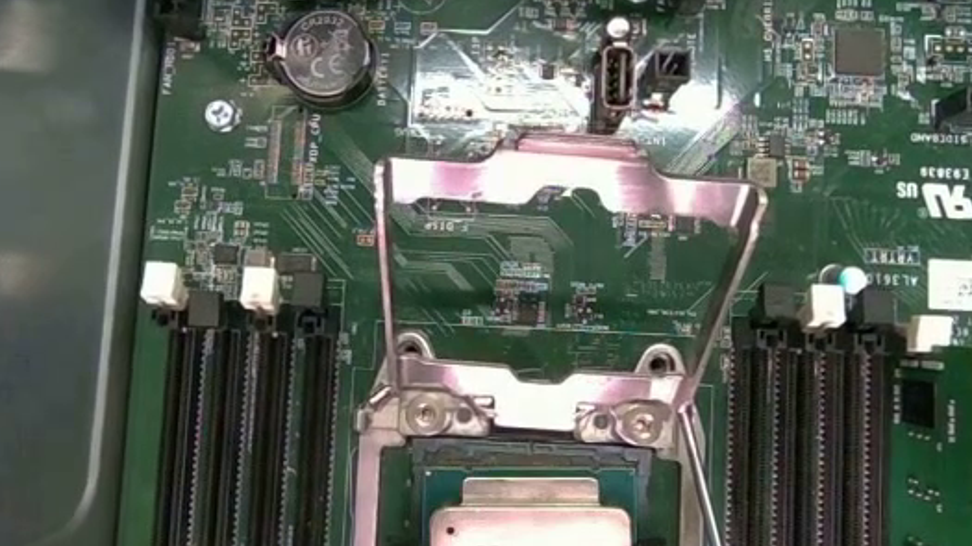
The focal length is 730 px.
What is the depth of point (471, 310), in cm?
16.4
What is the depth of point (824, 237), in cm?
16.5
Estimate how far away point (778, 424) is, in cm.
15.8
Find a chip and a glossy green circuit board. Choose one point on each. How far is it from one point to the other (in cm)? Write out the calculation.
Chip: pixel (861, 47), depth ~ 16.9 cm
Glossy green circuit board: pixel (824, 63), depth ~ 16.9 cm
Difference in the image plane ~ 1.0 cm
Depth difference = 16.9 - 16.9 = 0.0 cm
Straight-line distance = sqrt(difference in the image plane**2 + depth difference**2) = sqrt(1.0**2 + 0.0**2) = 1.0 cm
